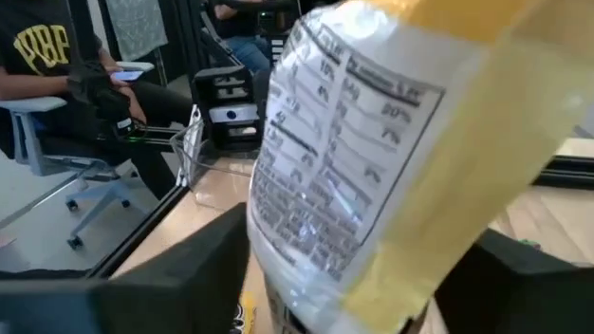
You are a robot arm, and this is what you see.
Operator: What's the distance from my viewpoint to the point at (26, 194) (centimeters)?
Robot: It's 181.3 cm away.
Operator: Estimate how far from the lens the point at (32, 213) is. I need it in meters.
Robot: It's roughly 1.732 m from the lens.
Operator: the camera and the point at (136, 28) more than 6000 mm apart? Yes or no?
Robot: No
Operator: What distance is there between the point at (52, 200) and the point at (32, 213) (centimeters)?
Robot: About 11.9 cm, straight-line.
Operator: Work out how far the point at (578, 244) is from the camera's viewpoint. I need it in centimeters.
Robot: Looks like 37.3 cm.
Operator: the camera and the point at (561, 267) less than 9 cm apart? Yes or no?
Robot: Yes
